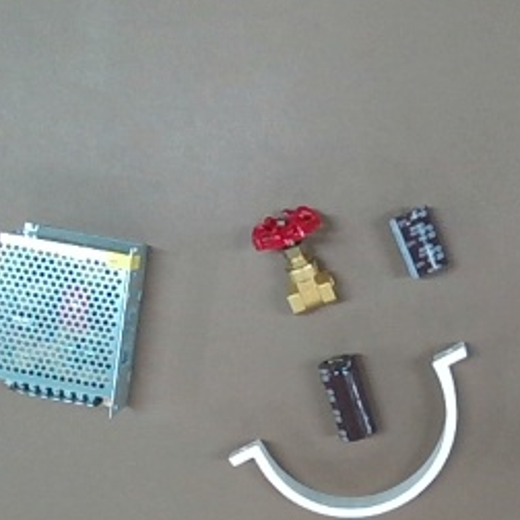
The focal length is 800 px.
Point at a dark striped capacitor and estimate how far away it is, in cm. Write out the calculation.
Location: (343, 380)
Endpoints: (337, 358), (358, 440)
Size in pixels = sqrt((358 - 337)**2 + (440 - 358)**2) = 85 px
Actual size ~ 6.4 cm
Distance from the camera = focal length * actual size / size in pixels = 800 * 6.4 / 85 = 60.2 cm
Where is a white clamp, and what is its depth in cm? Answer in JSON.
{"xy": [353, 508], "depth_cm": 62.1}
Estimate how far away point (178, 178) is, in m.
0.60
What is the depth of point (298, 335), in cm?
61.9
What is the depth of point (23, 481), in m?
0.65
